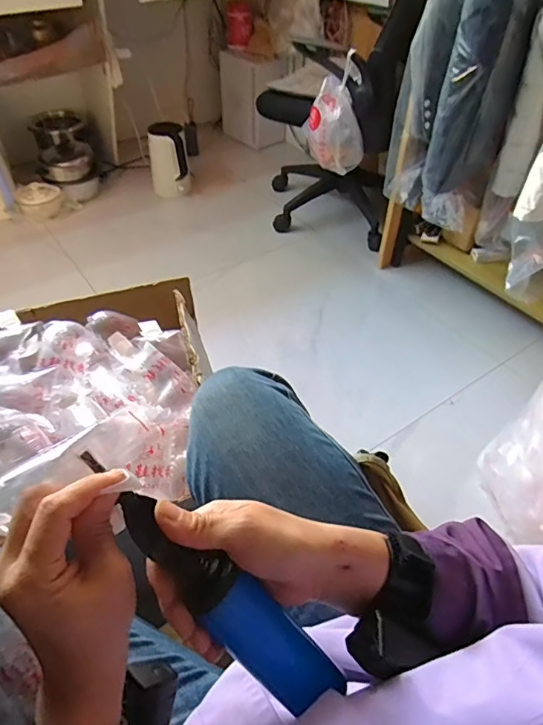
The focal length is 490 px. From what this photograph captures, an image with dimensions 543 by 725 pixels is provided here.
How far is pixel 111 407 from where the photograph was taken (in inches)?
27.50

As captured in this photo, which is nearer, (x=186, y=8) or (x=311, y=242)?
(x=311, y=242)

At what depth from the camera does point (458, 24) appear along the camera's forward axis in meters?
1.093

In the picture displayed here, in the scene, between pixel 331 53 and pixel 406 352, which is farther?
pixel 406 352

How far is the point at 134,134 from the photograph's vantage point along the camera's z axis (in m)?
2.124

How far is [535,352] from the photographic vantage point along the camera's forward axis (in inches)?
59.57

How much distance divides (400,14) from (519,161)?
52.8 cm

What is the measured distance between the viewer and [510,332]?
1570 millimetres

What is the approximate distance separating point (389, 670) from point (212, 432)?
321 millimetres

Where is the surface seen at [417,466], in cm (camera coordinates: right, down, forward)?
(37.2, 26.4, 125.6)

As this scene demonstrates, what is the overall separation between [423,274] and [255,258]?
626 millimetres

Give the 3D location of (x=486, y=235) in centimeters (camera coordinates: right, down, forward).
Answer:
(59.6, -35.3, 137.4)

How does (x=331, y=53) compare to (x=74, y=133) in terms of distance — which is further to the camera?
(x=74, y=133)

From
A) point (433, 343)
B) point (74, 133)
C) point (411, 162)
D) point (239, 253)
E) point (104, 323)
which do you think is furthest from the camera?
point (74, 133)

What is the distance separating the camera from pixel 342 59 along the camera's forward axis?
1.411 meters

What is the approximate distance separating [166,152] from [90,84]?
65.5 centimetres

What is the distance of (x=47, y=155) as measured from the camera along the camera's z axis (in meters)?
1.941

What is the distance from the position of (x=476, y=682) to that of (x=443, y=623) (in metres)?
0.052

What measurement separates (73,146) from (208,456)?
181.7cm

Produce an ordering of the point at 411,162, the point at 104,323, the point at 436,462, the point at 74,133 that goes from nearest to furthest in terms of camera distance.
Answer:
the point at 104,323
the point at 436,462
the point at 411,162
the point at 74,133

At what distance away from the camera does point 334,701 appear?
310 mm

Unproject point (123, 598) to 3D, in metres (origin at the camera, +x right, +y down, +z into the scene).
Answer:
(-0.085, 0.135, 0.283)

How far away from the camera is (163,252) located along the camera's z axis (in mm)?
1882
